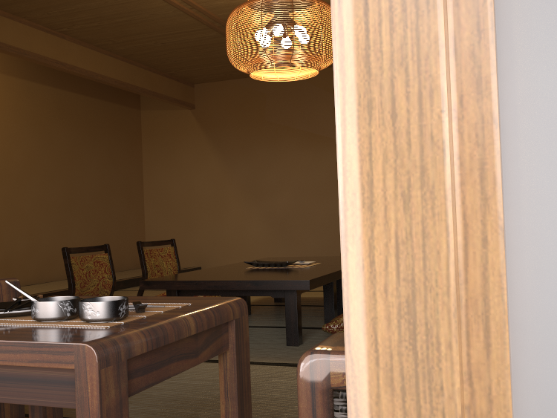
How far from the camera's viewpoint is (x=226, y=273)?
3.94m

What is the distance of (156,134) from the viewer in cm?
887

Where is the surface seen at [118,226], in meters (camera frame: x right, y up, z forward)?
(-2.03, -0.23, 8.34)

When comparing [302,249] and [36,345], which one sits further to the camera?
[302,249]

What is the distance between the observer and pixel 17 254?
664 cm

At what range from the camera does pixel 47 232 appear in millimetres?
7079

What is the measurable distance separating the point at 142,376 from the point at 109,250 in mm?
3643

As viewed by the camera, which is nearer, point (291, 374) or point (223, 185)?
point (291, 374)

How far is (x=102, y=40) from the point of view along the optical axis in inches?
254

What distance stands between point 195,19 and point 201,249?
3.52 metres

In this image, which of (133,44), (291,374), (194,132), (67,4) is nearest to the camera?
(291,374)

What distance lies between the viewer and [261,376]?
9.25 ft

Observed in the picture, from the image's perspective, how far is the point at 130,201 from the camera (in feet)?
28.3

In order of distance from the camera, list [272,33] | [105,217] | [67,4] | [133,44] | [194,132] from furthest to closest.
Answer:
[194,132]
[105,217]
[133,44]
[67,4]
[272,33]

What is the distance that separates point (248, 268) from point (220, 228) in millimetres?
4281

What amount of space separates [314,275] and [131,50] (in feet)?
14.0

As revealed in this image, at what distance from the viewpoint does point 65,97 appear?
747cm

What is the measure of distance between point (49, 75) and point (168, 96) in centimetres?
144

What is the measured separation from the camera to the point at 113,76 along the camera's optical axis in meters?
6.94

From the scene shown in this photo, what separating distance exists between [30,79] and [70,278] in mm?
3599

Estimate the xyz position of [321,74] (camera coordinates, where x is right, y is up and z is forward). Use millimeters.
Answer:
(531, 1644, 8067)

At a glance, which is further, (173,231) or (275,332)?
(173,231)

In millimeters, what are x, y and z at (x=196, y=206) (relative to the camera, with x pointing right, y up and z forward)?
(-1082, 29, 8660)
